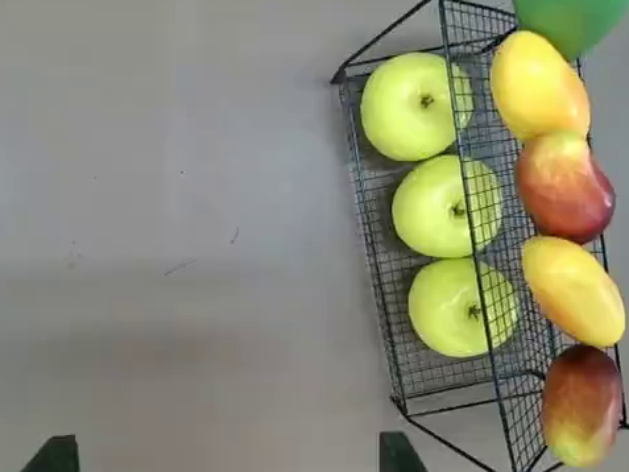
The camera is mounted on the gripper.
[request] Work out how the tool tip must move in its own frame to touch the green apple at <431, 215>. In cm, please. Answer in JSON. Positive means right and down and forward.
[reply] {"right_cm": 17.7, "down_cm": -5.6, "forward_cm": 36.2}
